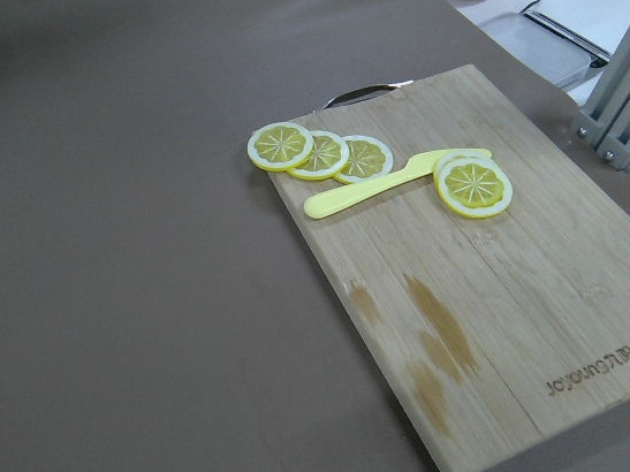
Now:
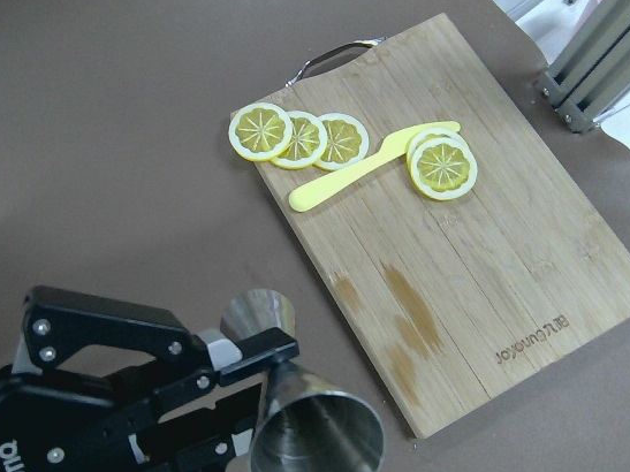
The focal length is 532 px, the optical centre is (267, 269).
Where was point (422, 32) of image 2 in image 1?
[449, 78]
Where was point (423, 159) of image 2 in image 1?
[451, 176]
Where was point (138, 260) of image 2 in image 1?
[133, 260]
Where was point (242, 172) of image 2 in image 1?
[257, 187]
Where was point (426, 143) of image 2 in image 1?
[455, 162]
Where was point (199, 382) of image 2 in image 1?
moved
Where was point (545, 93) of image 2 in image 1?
[582, 133]
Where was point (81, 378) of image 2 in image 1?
moved
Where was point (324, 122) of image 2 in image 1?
[347, 141]
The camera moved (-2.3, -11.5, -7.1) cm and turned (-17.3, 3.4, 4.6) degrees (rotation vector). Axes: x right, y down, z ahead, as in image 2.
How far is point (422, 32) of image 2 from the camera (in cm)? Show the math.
In image 1: (449, 78)
Lens distortion: small
Without the rotation = (449, 78) rotated by (17.3, -3.4, -4.6) degrees = (418, -142)
Parallax in y = -142 - 32 = -174 px
Pixels from centre = -142 - 269 = -411 px
Depth = (focal length * move down - pixels from centre * move ahead) / parallax = (532 * (-11.5) - (-411) * (-7.1)) / (-174) = (-6118 - 2918.1) / (-174) = -9036.1 / (-174) = 51.9 cm
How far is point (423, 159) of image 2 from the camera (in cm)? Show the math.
In image 1: (451, 176)
Lens distortion: small
Without the rotation = (451, 176) rotated by (17.3, -3.4, -4.6) degrees = (419, -16)
Parallax in y = -16 - 159 = -175 px
Pixels from centre = -16 - 269 = -285 px
Depth = (focal length * move down - pixels from centre * move ahead) / parallax = (532 * (-11.5) - (-285) * (-7.1)) / (-175) = (-6118 - 2023.5) / (-175) = -8141.5 / (-175) = 46.5 cm
